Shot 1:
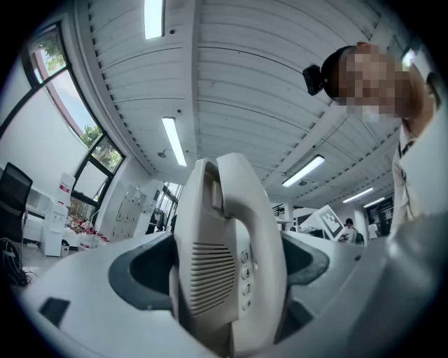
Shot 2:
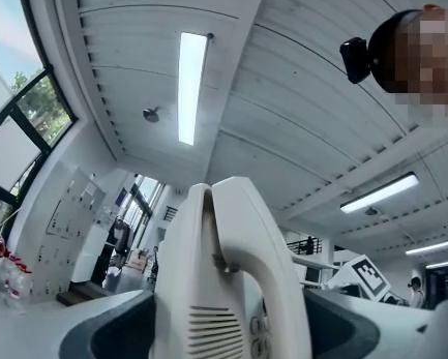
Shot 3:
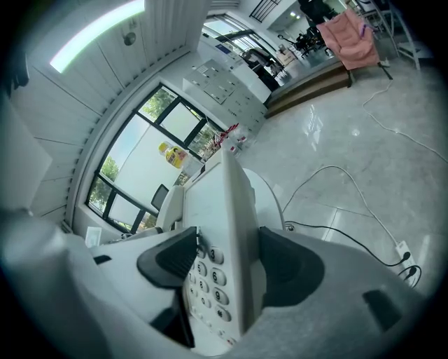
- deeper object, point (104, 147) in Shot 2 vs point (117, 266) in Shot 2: point (117, 266) in Shot 2
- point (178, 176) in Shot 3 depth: 2.42m
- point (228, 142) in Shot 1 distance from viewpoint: 2.10m
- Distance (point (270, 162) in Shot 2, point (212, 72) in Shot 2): 1.50m
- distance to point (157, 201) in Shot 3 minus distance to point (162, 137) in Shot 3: -0.38m
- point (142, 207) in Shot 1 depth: 2.76m
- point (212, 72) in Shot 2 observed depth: 1.55m
